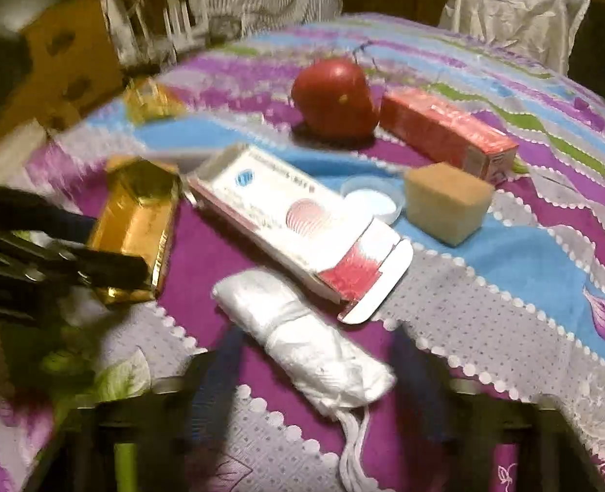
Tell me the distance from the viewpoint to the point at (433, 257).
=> 6.0 inches
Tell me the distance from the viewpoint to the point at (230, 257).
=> 6.1 inches
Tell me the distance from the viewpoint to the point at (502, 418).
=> 2.3 inches
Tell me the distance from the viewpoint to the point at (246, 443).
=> 3.7 inches
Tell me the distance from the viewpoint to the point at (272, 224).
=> 6.3 inches
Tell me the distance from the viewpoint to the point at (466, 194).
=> 5.8 inches
